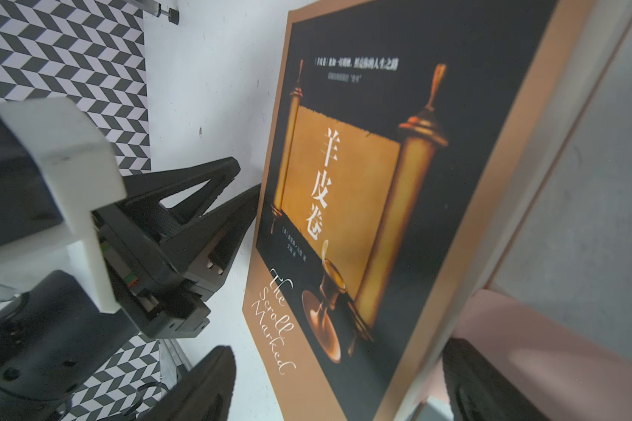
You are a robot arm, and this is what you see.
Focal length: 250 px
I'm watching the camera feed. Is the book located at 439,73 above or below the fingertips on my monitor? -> above
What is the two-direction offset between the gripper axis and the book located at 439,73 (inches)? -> 1.4 in to the right; 3.4 in up
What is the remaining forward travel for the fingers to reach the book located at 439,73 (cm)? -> 1.8 cm
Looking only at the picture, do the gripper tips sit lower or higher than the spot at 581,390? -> higher
